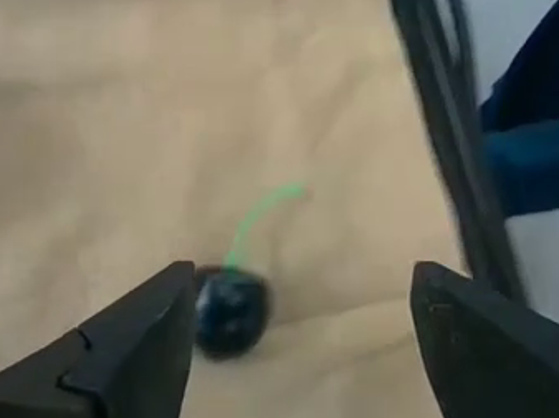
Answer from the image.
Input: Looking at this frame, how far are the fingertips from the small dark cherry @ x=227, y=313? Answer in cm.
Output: About 3.3 cm straight-line.
